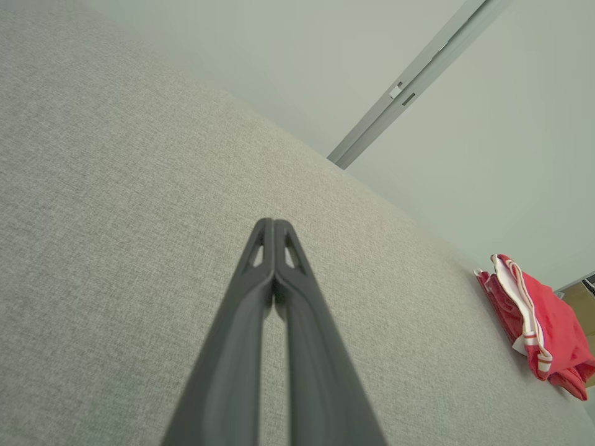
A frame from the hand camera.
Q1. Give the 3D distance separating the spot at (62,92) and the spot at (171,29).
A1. roughly 493 millimetres

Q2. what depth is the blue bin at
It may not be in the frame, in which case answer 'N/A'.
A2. N/A

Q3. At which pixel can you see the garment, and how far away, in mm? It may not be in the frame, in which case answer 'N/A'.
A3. (556,323), 453 millimetres

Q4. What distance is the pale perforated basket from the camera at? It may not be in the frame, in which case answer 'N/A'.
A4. N/A

